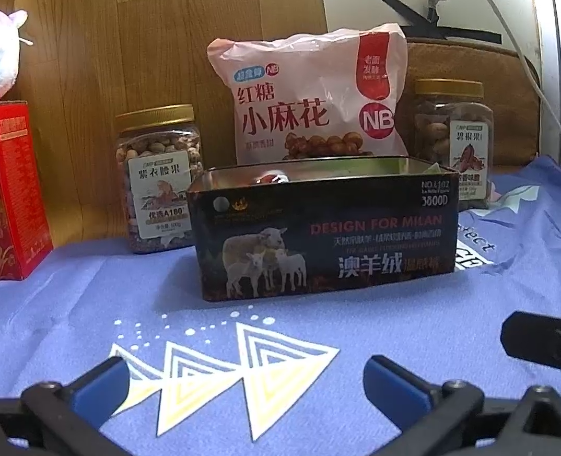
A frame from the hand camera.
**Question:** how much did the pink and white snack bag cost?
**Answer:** Can't tell, no price visible.

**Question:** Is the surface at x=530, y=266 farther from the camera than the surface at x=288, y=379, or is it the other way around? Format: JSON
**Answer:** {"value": "surface at x=530, y=266"}

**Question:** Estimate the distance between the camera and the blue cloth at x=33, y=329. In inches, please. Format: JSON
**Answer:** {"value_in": 9}

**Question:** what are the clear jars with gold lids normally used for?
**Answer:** They're normally used for storing and selling dry food like nuts.

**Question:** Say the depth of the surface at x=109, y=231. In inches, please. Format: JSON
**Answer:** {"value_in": 18}

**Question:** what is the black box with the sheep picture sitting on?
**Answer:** On the blue cloth.

